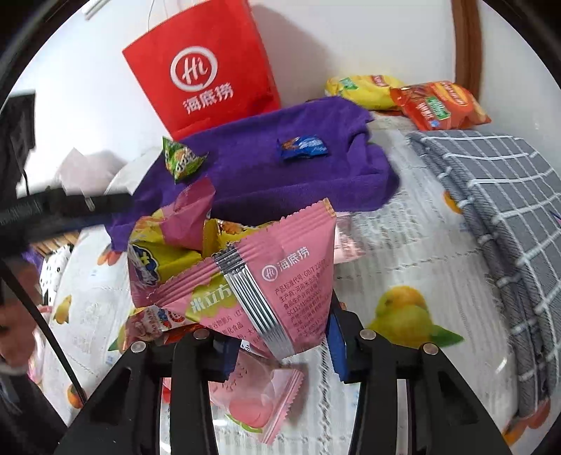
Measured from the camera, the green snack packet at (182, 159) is 0.278 m away.
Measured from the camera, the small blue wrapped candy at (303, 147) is 0.249 m away.
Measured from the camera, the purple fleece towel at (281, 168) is 0.252 m away.
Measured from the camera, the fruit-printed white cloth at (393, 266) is 0.153 m away.
